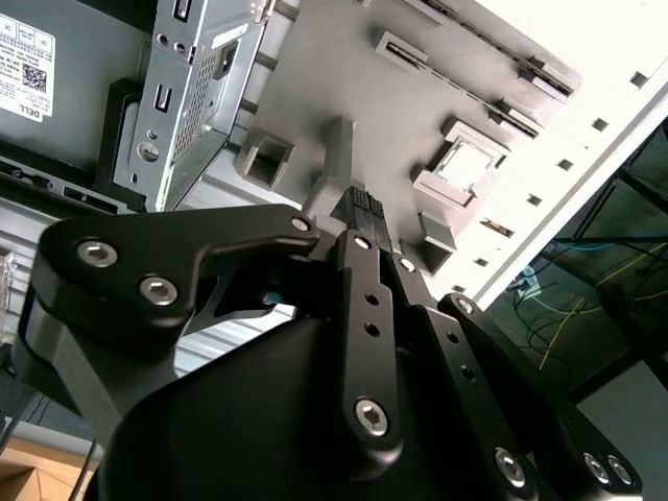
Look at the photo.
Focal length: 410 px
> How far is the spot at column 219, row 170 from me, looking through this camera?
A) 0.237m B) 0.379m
B
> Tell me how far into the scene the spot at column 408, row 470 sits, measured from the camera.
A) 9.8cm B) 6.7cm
B
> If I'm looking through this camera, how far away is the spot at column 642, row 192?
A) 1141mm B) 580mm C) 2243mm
A
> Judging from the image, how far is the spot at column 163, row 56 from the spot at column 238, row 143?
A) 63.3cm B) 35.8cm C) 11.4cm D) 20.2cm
D
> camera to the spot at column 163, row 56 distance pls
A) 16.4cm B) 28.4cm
A
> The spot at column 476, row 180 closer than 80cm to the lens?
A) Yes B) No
A
